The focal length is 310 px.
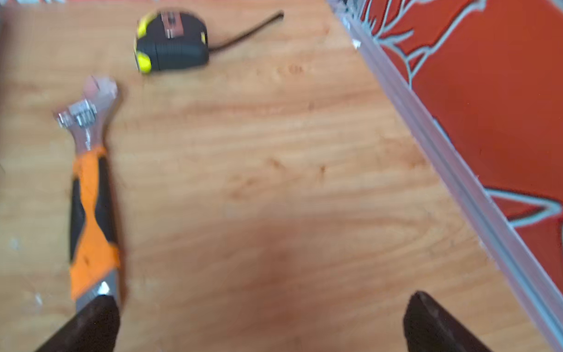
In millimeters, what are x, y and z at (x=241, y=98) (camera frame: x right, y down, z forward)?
(-41, -73, 305)

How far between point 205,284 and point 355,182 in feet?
0.46

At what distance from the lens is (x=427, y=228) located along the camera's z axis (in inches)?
10.12

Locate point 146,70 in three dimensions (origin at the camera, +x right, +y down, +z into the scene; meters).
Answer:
(-0.135, -0.099, 0.294)

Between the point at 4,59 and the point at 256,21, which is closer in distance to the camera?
the point at 4,59

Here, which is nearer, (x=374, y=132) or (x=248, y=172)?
(x=248, y=172)

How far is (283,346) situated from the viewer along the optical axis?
19.8 centimetres

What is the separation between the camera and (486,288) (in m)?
0.24

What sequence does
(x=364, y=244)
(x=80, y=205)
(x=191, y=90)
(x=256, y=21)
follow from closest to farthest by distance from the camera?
(x=80, y=205) → (x=364, y=244) → (x=191, y=90) → (x=256, y=21)

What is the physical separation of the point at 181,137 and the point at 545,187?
1.069ft

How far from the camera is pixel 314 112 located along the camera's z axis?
12.15 inches

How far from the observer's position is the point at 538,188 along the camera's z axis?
298 mm

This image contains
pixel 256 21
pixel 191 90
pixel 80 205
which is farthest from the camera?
pixel 256 21

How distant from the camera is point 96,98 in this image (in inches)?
10.31

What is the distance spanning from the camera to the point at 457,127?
36.8 centimetres

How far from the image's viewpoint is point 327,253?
233 millimetres

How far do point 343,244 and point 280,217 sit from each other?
0.05 m

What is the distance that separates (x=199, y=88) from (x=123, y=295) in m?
0.19

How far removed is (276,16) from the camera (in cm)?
38.7

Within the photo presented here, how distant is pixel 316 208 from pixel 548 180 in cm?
21.1

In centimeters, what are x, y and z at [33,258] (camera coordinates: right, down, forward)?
(-16.1, 4.9, 20.0)

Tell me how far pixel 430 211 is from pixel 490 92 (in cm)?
15.0

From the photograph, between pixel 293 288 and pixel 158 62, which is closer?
pixel 293 288
